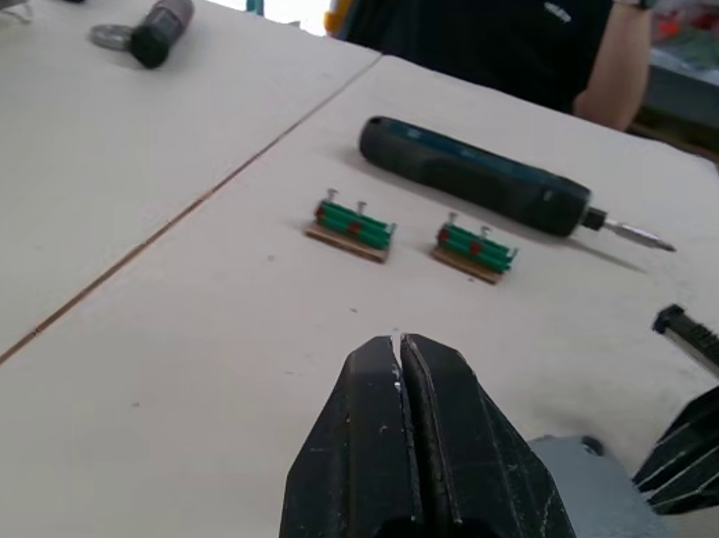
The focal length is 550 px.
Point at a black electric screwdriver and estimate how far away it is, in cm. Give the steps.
Position in the image: (543, 200)
Opposite edges: (362, 135), (673, 248)
Span in the image = sqrt((673 - 362)^2 + (248 - 135)^2) = 331 px
Real span ≈ 22.8 cm
Depth = focal length * real span / span in the image = 550 * 22.8 / 331 = 37.9 cm
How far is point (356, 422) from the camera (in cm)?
6.9
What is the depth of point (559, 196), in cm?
36.2
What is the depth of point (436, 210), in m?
0.372
